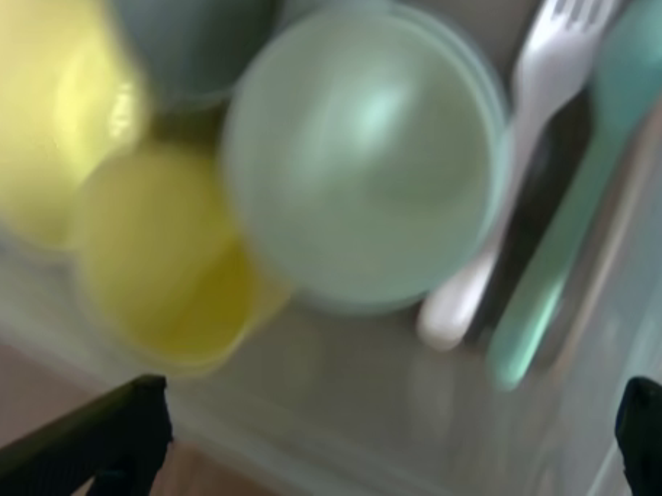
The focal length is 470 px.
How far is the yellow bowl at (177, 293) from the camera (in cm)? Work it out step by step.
True span ≈ 7.8 cm
Edge pixels: (111, 160), (221, 360)
Span in the image = √((221 − 111)² + (360 − 160)²) = 228 px
Depth = focal length × true span / span in the image = 470 × 7.8 / 228 = 16.1 cm
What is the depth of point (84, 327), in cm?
30.9
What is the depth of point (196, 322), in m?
0.17
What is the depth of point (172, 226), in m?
0.16
